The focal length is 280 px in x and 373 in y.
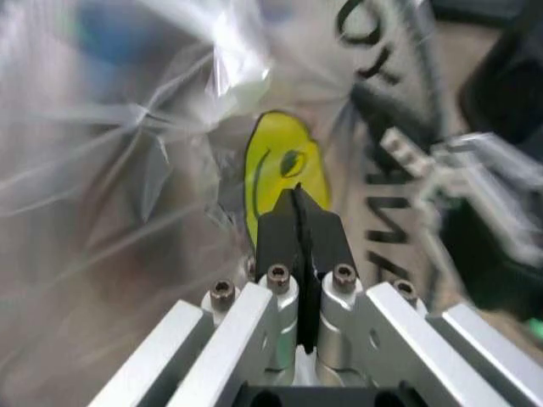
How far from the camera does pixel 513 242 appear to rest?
0.118m

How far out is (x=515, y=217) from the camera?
119 millimetres

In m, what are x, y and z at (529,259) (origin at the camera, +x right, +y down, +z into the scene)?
(0.110, 0.017, 0.117)

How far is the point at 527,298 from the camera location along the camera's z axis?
12.3cm

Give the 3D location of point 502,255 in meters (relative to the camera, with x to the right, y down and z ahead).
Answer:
(0.102, 0.017, 0.121)

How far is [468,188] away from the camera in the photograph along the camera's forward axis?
0.131m

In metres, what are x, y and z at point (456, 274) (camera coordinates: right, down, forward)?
(0.094, 0.026, 0.139)

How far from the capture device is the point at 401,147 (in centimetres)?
17.1

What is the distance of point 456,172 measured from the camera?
13.7cm

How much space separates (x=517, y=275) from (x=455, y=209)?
32 millimetres

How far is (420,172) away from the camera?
15.9 centimetres

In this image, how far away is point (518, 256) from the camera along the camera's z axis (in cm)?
11.8

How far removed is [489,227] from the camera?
4.88 inches
